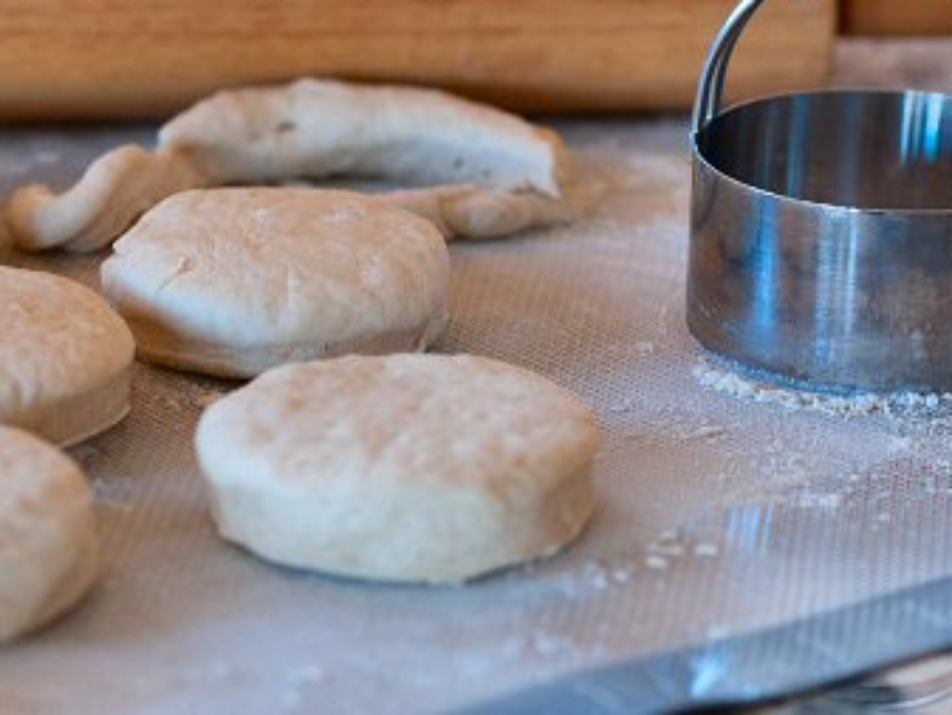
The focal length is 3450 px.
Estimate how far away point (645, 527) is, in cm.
59.5
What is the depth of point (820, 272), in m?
0.632
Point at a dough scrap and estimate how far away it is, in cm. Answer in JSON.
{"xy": [317, 154], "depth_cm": 73.9}
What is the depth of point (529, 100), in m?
0.773
